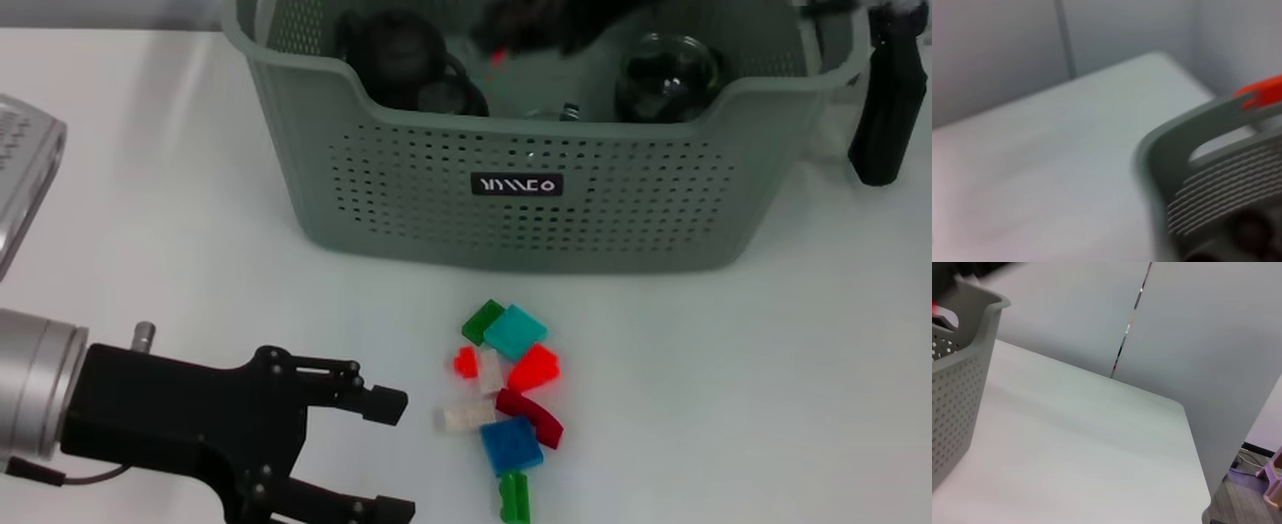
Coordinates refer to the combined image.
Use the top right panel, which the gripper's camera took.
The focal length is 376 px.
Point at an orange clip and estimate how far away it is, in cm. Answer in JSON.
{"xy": [1277, 87], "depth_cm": 34.1}
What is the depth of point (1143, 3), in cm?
74.5
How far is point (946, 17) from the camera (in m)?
0.654
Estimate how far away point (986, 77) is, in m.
0.746
